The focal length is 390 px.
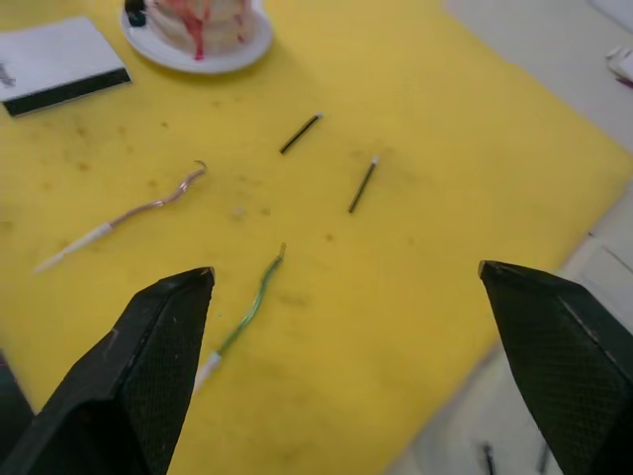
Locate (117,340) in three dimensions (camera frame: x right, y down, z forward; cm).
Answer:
(-3.4, 1.8, 6.5)

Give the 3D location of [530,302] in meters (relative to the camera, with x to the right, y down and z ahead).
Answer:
(0.046, 0.014, 0.082)

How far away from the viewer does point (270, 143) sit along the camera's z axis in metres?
0.293

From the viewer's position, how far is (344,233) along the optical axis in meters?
0.269

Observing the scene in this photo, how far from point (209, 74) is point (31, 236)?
0.179 metres

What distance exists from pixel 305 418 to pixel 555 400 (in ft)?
0.527

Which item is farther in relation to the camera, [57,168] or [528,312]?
[57,168]

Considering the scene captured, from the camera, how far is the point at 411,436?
0.713 feet

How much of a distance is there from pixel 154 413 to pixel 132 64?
1.021 ft

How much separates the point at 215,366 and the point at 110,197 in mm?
128

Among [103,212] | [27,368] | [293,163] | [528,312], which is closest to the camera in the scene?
[528,312]

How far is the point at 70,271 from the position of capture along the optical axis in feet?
0.721

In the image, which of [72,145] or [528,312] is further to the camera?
[72,145]

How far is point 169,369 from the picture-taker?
0.239 feet

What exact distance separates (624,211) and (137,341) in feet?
1.388

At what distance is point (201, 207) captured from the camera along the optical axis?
0.839 feet

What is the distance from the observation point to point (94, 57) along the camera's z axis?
0.286 m

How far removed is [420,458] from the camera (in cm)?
21.2

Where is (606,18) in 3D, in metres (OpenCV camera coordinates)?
(0.421, -0.314, 0.544)

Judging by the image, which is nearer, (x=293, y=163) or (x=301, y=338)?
(x=301, y=338)

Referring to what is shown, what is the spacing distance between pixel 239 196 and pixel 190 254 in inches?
2.12

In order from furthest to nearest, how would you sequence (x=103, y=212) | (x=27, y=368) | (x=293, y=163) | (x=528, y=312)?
(x=293, y=163) > (x=103, y=212) > (x=27, y=368) > (x=528, y=312)

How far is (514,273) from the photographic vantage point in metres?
0.088
